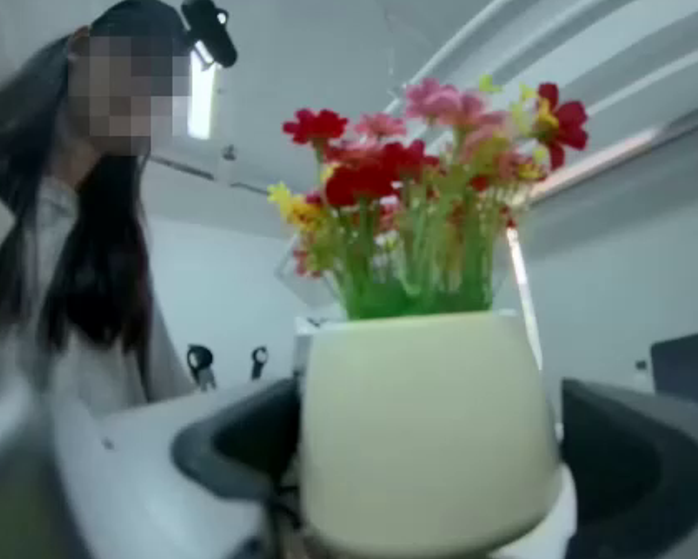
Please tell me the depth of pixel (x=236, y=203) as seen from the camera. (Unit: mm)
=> 3417 mm
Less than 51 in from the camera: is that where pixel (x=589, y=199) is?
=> yes
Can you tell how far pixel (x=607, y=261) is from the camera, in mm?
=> 658 mm
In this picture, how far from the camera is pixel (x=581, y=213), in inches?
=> 29.9 in
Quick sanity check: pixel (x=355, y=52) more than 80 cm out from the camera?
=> yes
